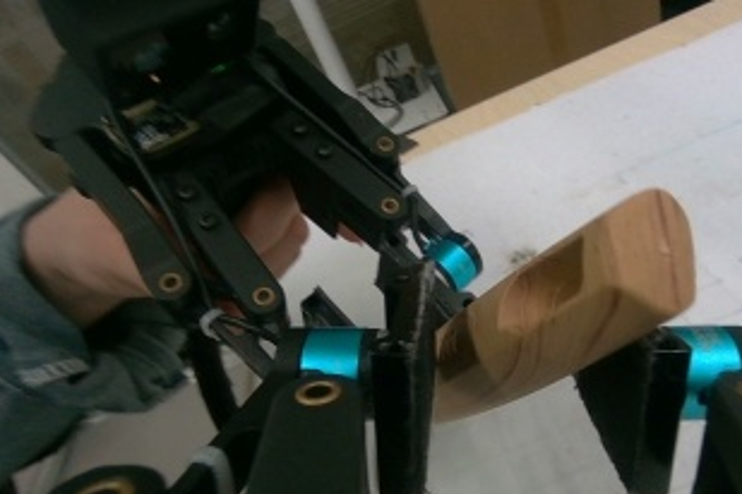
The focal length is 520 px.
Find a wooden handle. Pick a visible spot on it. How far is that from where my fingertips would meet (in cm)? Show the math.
Where the fingertips would meet: at (493, 317), depth ~ 11.2 cm
Wooden handle: at (606, 286), depth ~ 7.2 cm
Ahead = object depth - fingertip depth = 7.2 - 11.2 = -4.0 cm
Right of the fingertips ~ 1.2 cm
Down from the fingertips ~ -0.7 cm
Distance = sqrt(ahead**2 + right**2 + down**2) = sqrt((-4.0)**2 + 1.2**2 + (-0.7)**2) = 4.2 cm
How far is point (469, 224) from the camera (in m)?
0.339
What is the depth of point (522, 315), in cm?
8.2
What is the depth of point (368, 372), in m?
0.080
